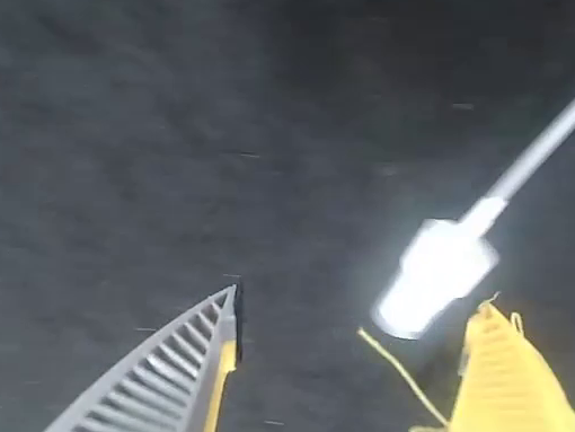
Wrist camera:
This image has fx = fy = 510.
camera-to-spot at pixel x=158, y=183 distance (cm) ... 18.5
the spot at pixel x=376, y=164 z distance from camera (cm) ... 17.4
the spot at pixel x=187, y=221 depth (from camera) (cm) ... 19.0
farther target (the spot at pixel x=399, y=167, the spot at pixel x=65, y=320) ... spot at pixel x=65, y=320
range to the spot at pixel x=68, y=307 (cm) ... 21.1
the spot at pixel x=250, y=253 depth (cm) ... 19.2
range the spot at pixel x=250, y=253 to the spot at pixel x=376, y=164 (cm) ... 5.7
d(the spot at pixel x=399, y=167, the spot at pixel x=158, y=183) (cm) ... 8.5
